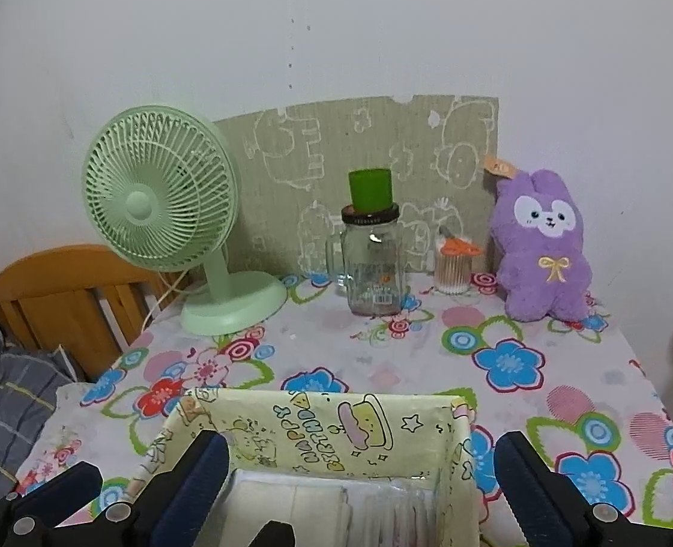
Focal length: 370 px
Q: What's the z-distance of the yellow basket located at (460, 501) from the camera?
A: 150 millimeters
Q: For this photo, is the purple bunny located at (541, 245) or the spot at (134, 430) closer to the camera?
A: the spot at (134, 430)
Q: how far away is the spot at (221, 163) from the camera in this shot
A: 380 millimeters
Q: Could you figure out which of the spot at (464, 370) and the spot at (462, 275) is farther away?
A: the spot at (462, 275)
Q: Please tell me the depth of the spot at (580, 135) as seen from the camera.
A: 450 millimeters
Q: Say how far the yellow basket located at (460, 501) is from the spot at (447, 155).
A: 479 millimeters
